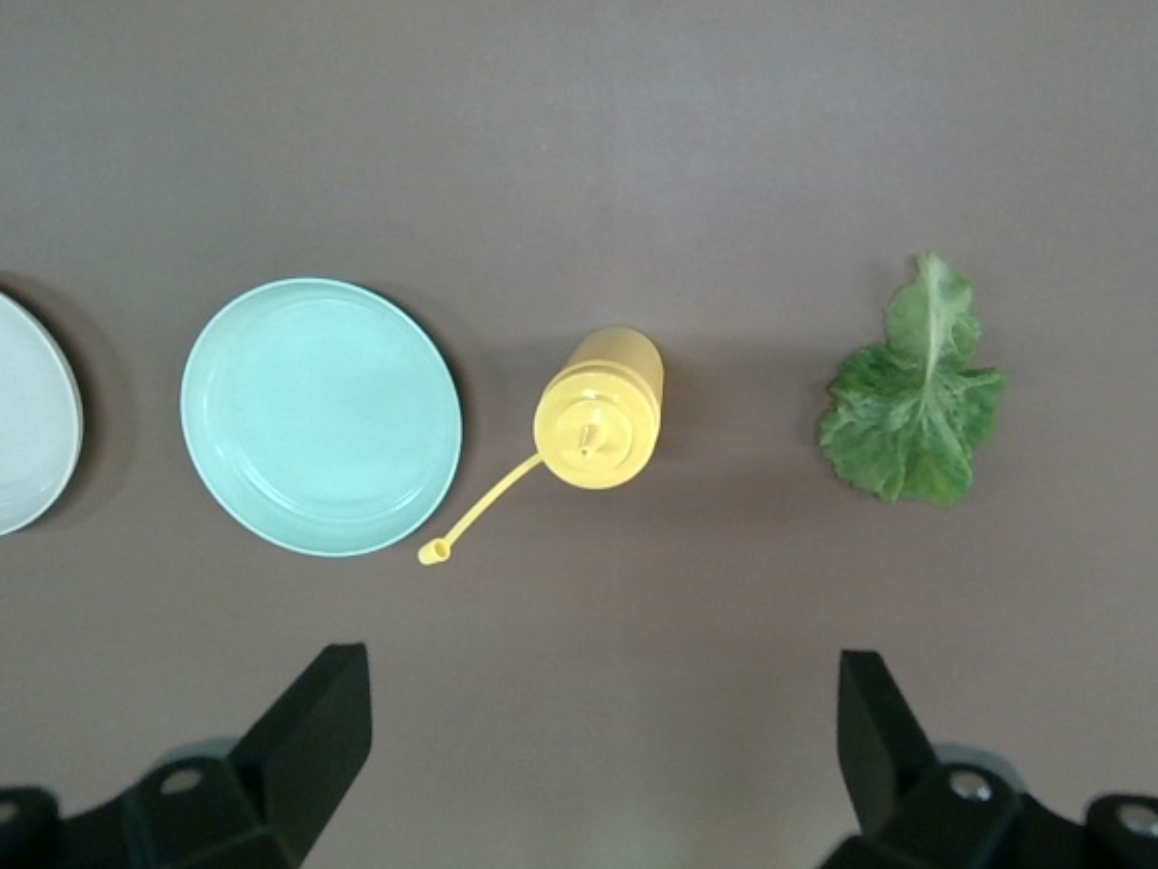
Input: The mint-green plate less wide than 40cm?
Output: yes
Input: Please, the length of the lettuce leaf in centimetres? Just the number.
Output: 15.1
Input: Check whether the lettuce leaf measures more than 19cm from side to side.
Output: no
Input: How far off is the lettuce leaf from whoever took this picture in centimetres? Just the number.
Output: 54.0
